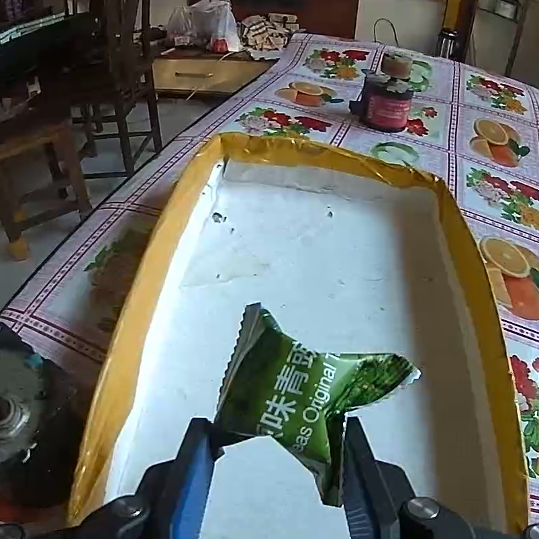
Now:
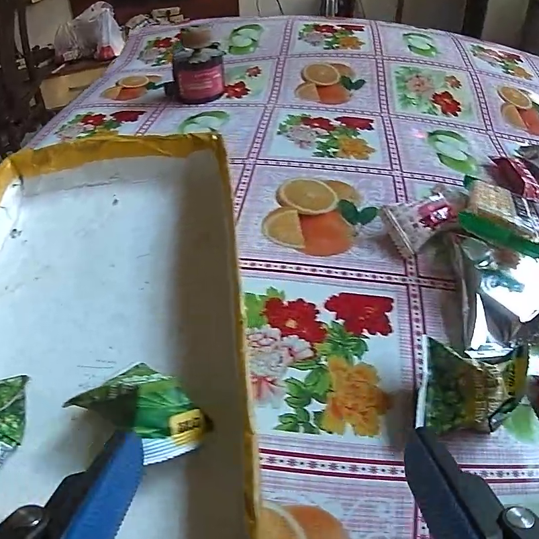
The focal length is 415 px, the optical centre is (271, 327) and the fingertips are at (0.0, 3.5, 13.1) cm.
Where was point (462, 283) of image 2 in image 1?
out of view
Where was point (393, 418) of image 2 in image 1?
out of view
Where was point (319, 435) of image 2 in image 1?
[536, 478]
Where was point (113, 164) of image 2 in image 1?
[330, 175]
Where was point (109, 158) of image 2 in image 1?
[328, 167]
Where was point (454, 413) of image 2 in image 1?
out of view
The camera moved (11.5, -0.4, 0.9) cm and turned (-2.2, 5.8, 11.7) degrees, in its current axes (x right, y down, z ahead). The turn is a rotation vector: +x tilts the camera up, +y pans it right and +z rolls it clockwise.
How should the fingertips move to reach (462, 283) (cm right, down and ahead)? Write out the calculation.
In image 1: out of view, so can't triangulate
Depth: about 22.8 cm
Right of the camera: about 11.4 cm
Down from the camera: about -2.6 cm
Offset = (right, down, depth) - fingertips = (11.4, -2.6, 22.8) - (0.0, 3.5, 13.1) = (11.4, -6.1, 9.7) cm
Would the fingertips close on that exact spot? no
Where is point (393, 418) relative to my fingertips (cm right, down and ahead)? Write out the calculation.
In image 1: out of view, so can't triangulate
Depth: about 19.4 cm
Right of the camera: about 6.0 cm
Down from the camera: about 4.5 cm
Offset = (right, down, depth) - fingertips = (6.0, 4.5, 19.4) - (0.0, 3.5, 13.1) = (6.0, 1.0, 6.3) cm
Would the fingertips close on that exact spot? no
